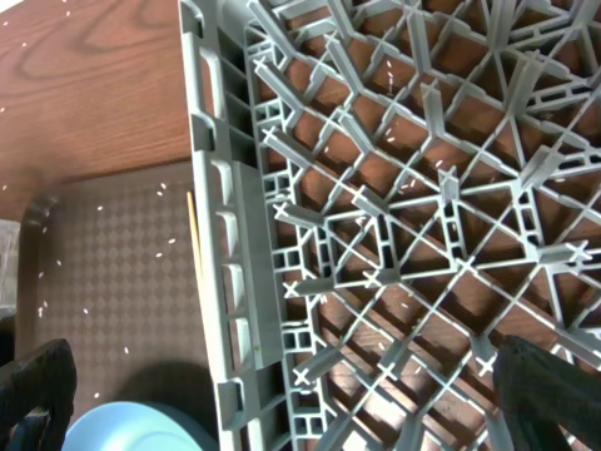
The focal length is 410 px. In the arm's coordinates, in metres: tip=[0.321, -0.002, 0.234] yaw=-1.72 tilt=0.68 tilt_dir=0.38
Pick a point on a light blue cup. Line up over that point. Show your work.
Light blue cup: at (125, 426)
Going straight down, the gripper lands at: (406, 309)
Error right in the image ≈ -0.259 m
Error up in the image ≈ -0.116 m
Image right, in the arm's axes = (cos(yaw), sin(yaw)) = (cos(-1.72), sin(-1.72)) = (-0.149, -0.989)
Image up, in the arm's axes = (-sin(yaw), cos(yaw)) = (0.989, -0.149)
Move = error right × image right + error up × image up = -0.259 × (-0.149, -0.989) + (-0.116) × (0.989, -0.149) = (-0.076, 0.273) m
Target = tip + move = (0.321, -0.002) + (-0.076, 0.273) = (0.245, 0.271) m
Distance to move = √((-0.076)² + 0.273²) = 0.283 m
Lined up before the move (within 0.02 m)? 0.283 ≥ 0.02, so no
